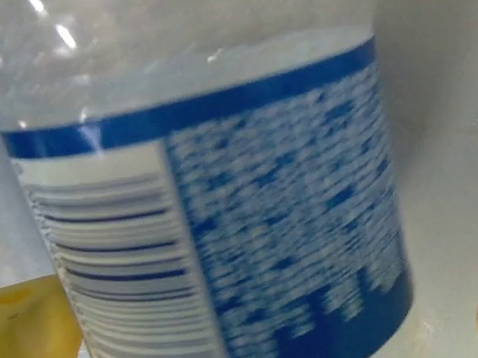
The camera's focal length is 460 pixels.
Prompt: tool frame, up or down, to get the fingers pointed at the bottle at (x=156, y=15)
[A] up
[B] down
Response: A

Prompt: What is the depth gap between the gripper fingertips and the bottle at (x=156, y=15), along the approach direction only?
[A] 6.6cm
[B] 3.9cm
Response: B

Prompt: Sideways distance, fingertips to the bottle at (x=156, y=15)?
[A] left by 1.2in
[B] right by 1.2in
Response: A

